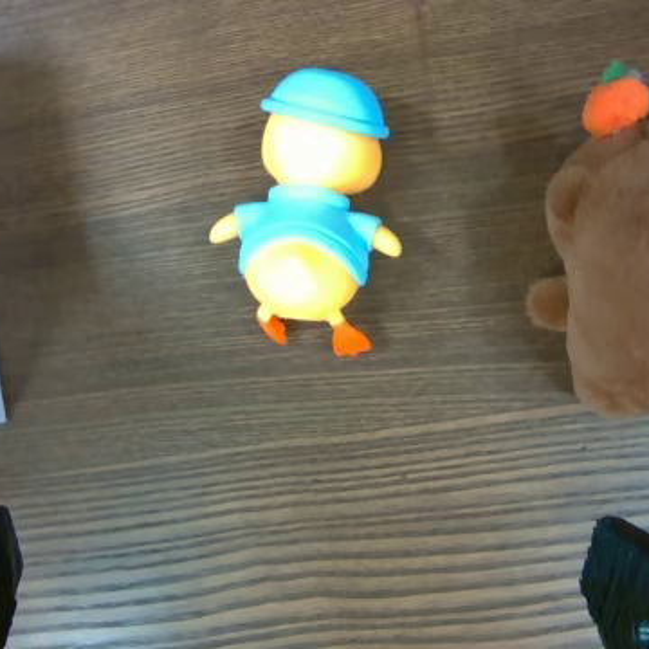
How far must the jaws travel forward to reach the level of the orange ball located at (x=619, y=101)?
about 0.157 metres

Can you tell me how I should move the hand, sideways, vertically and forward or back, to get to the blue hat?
0.002 metres to the right, then 0.057 metres up, then 0.174 metres forward

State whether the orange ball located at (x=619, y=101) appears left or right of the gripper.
right

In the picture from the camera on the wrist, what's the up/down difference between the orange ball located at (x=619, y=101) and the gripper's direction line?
0.056 metres up

